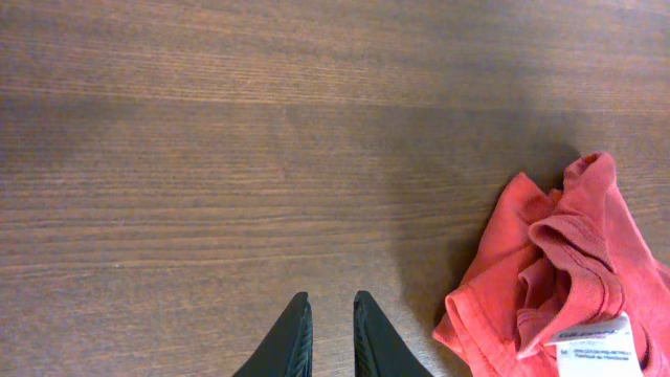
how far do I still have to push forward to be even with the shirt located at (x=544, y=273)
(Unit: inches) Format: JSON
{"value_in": 4.2}
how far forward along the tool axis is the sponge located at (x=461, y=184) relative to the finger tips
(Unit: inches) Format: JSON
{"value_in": null}
